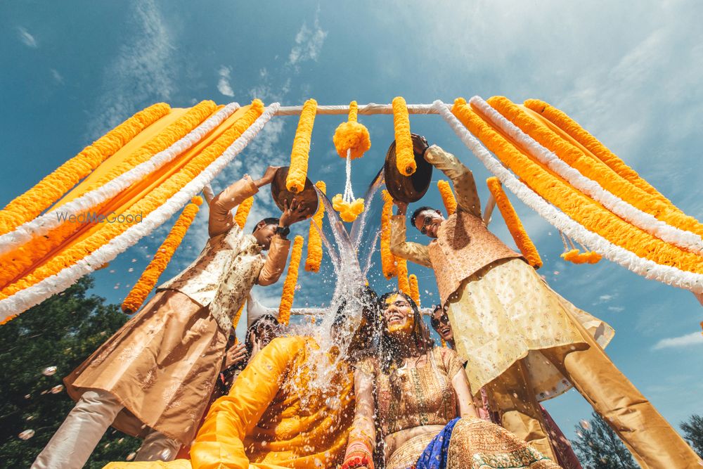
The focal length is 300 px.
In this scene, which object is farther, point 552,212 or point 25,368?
point 25,368

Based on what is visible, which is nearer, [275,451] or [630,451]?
[630,451]

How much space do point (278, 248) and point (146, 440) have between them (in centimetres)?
189

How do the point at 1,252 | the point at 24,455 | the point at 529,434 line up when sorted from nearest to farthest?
the point at 1,252, the point at 529,434, the point at 24,455

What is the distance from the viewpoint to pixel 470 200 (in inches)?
110

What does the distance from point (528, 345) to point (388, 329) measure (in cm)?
128

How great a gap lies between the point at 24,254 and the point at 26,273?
11 centimetres

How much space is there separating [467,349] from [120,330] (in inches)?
107

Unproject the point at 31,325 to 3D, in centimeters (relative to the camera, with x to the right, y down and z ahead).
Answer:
(-1181, 334, 1105)

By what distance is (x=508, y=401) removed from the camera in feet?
7.87

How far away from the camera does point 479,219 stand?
9.30ft

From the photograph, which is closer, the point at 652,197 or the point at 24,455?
the point at 652,197

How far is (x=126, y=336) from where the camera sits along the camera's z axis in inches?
89.4

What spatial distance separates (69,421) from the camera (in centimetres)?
186

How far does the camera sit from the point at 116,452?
11438mm

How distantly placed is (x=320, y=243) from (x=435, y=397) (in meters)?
2.54

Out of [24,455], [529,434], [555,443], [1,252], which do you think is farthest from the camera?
[24,455]

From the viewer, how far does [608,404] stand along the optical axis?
6.00 feet

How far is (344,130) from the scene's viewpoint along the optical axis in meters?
2.88

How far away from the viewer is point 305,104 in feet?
10.8

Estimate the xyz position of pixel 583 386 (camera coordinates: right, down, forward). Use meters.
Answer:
(1.50, 0.98, 1.94)

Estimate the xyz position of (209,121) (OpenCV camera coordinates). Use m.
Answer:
(-1.39, -1.10, 2.92)

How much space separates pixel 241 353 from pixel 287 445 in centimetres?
149
